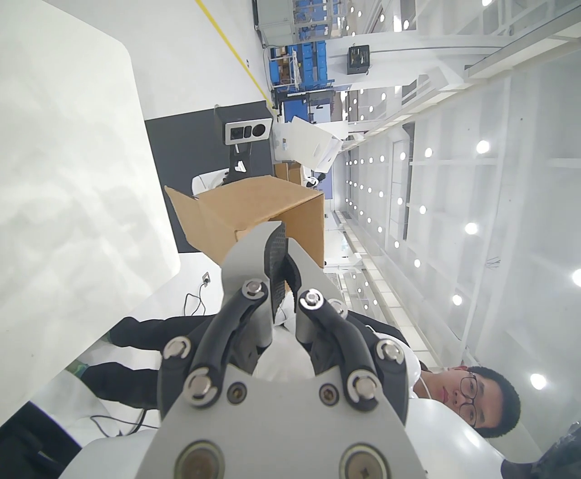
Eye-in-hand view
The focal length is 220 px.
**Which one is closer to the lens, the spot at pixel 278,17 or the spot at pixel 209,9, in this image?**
The spot at pixel 209,9 is closest.

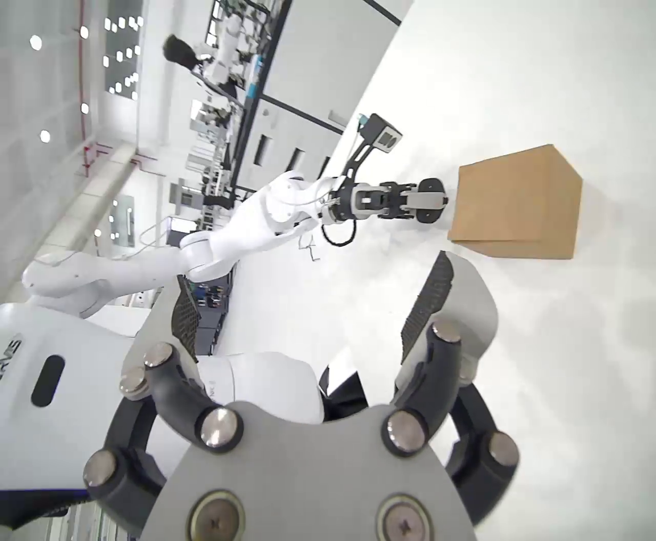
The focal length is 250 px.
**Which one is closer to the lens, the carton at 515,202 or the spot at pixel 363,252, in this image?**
The carton at 515,202 is closest.

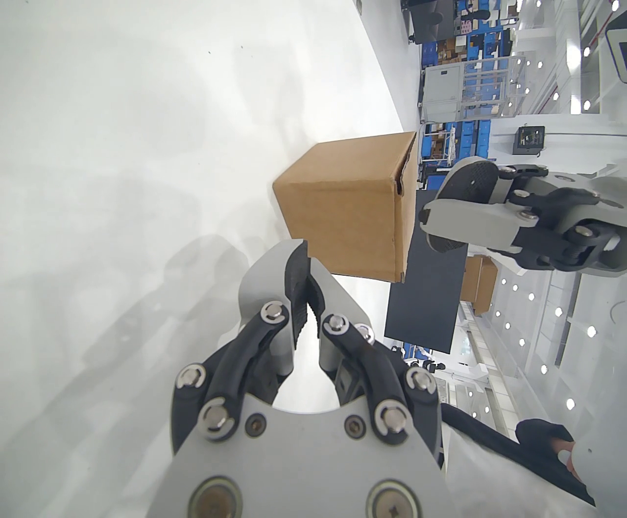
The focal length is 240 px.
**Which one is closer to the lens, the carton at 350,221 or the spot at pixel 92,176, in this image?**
The spot at pixel 92,176 is closest.

